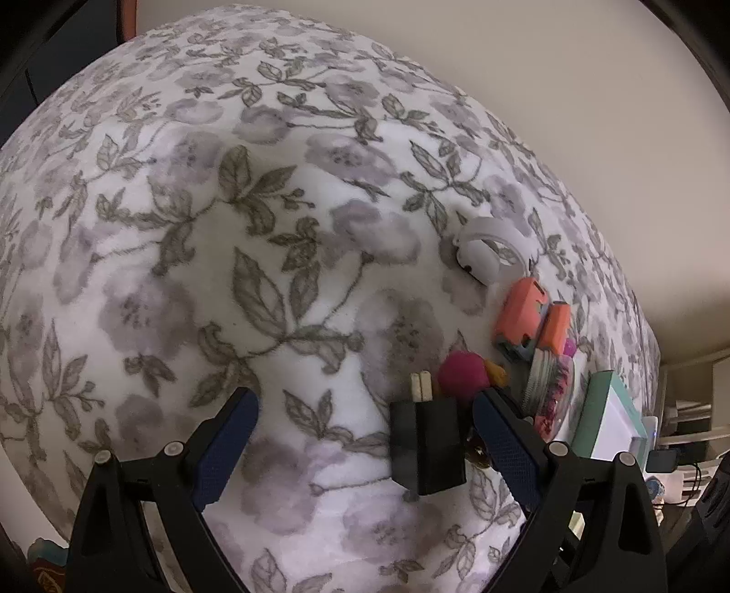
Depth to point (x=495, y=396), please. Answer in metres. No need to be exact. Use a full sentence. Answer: The distance from the camera to point (x=495, y=396) is 0.10 metres.
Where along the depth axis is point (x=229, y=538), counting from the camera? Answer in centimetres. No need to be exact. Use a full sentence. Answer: The range from the camera to point (x=229, y=538) is 11 centimetres.
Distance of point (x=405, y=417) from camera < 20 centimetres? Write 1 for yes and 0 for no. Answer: 1
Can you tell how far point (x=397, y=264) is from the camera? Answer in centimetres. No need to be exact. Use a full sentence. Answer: Point (x=397, y=264) lies at roughly 19 centimetres from the camera.
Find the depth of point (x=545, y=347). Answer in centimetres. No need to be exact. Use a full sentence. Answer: In this image, the depth of point (x=545, y=347) is roughly 18 centimetres.
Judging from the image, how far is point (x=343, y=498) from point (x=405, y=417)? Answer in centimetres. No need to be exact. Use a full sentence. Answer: Point (x=343, y=498) and point (x=405, y=417) sit about 6 centimetres from each other.
